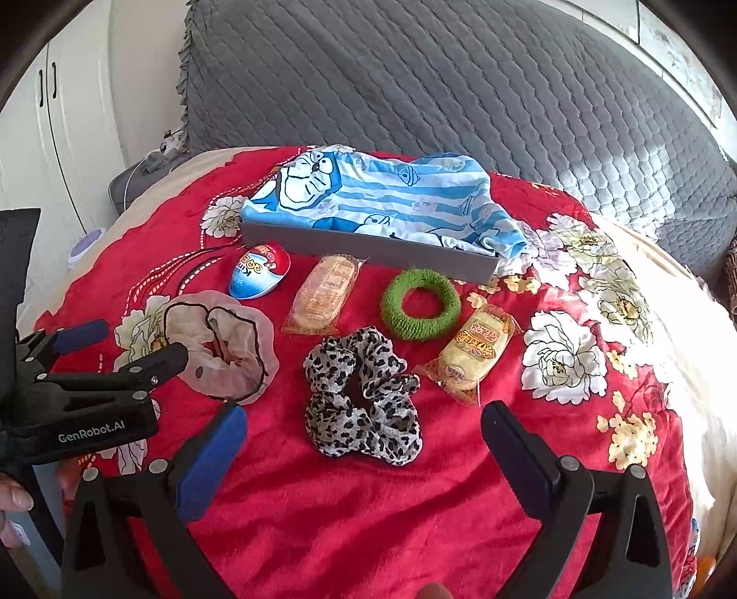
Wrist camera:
Query: Need depth of the pink sheer scrunchie near (221,346) from the camera.
1) 8.2 inches
2) 3.9 inches
3) 5.7 inches
4) 2.7 inches
Result: 1
Query: Identify whichever of the grey tray near (368,245) and the leopard scrunchie near (364,396) lies farther from the camera.
1) the leopard scrunchie
2) the grey tray
Result: 2
Query: What's the range from the camera to the blue toy egg near (261,276)?
1) 10.2 inches
2) 5.7 inches
Result: 1
Query: Which is at less depth: the point at (248,414) or the green scrunchie near (420,305)?
1) the green scrunchie near (420,305)
2) the point at (248,414)
Result: 2
Query: Estimate depth: the point at (447,242).
1) 6.1 inches
2) 10.6 inches
3) 3.5 inches
Result: 2
Query: Estimate the camera's range to the point at (201,350).
1) 1.8 inches
2) 7.6 inches
3) 3.7 inches
Result: 2
